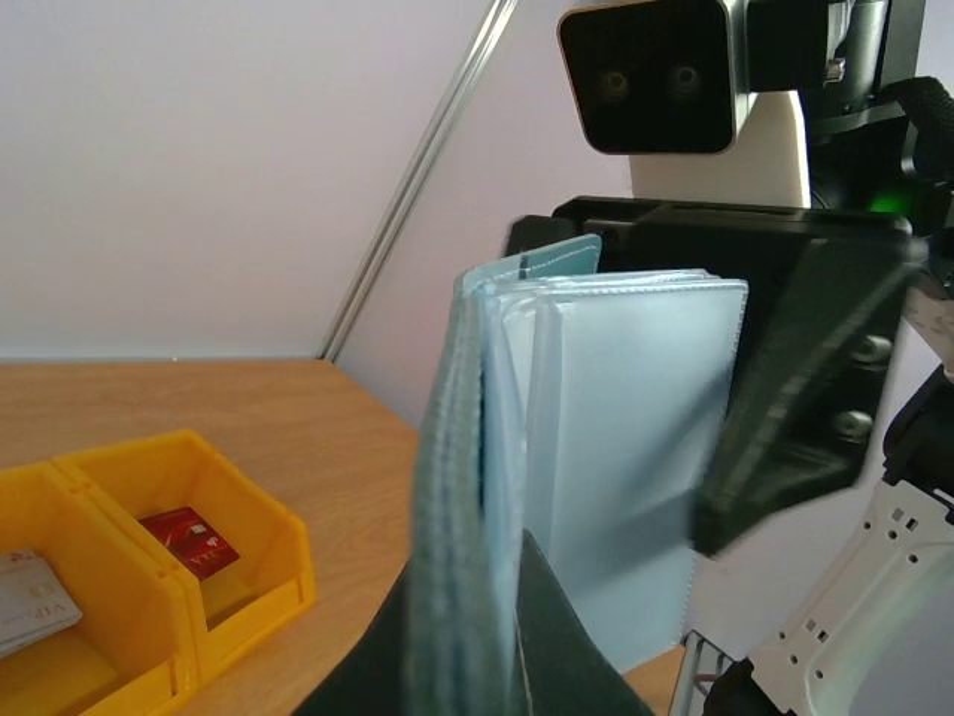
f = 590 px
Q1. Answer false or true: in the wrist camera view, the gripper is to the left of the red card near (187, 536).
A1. false

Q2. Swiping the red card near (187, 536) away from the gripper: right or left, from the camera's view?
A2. left

